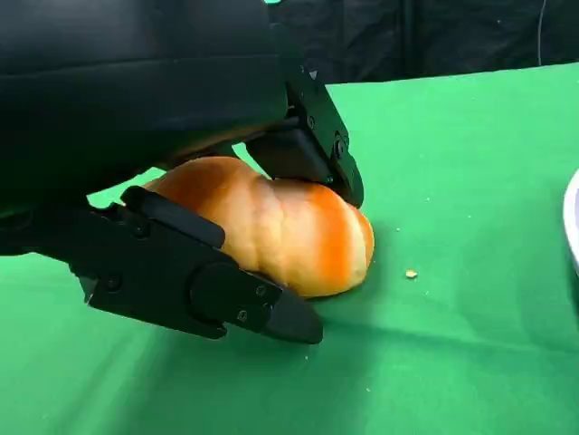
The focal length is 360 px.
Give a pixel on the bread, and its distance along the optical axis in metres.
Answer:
(289,231), 0.120 metres

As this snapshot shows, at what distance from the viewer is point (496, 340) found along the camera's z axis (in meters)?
0.114

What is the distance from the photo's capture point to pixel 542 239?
0.147 metres

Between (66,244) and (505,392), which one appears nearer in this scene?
(66,244)

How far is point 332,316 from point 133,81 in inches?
4.16

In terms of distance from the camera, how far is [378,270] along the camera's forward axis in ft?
0.499

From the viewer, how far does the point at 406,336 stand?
0.399 ft

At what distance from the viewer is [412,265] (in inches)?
5.92

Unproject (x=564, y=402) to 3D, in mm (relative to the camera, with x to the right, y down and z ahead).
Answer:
(73, 50, 95)

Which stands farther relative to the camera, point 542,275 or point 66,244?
point 542,275

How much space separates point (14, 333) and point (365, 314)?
0.167m

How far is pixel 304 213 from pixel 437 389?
68 mm

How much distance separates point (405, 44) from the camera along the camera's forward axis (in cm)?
76.0

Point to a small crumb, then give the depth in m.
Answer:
(412, 273), 0.145 m

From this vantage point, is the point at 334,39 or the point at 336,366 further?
the point at 334,39

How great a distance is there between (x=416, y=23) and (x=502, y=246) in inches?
28.66

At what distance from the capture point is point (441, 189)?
0.194m

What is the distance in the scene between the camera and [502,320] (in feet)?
0.391

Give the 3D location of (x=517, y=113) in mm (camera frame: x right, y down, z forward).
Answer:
(163, -77, 259)
